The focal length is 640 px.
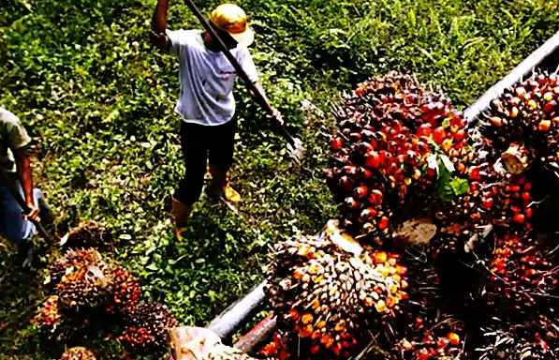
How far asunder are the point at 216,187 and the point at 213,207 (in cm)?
16

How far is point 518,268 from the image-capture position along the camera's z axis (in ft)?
6.87

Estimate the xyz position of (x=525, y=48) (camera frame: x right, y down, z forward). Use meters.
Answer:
(2.39, -1.28, 6.22)

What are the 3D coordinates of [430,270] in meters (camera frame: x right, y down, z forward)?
(0.47, 0.28, 2.00)

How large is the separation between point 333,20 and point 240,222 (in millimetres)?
2430

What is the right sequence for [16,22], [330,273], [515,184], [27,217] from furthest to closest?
1. [16,22]
2. [27,217]
3. [515,184]
4. [330,273]

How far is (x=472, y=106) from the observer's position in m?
2.75

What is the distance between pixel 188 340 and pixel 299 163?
3.71 metres

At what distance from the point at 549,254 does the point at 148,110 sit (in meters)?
4.22

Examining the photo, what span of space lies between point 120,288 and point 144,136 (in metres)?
1.54

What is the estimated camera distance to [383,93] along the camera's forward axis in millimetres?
2101

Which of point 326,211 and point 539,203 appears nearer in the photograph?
point 539,203

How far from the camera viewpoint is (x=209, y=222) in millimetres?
5128

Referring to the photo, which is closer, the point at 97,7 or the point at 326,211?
the point at 326,211

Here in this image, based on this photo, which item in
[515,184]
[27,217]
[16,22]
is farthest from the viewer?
[16,22]

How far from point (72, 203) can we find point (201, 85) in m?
1.60

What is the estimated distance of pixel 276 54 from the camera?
6.15 m

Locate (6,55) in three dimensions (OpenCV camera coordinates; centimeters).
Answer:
(-248, -112, 606)

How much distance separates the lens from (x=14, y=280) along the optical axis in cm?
479

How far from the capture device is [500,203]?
216cm

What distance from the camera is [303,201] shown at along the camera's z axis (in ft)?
17.2

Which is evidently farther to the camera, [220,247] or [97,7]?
[97,7]

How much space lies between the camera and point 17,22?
20.5ft
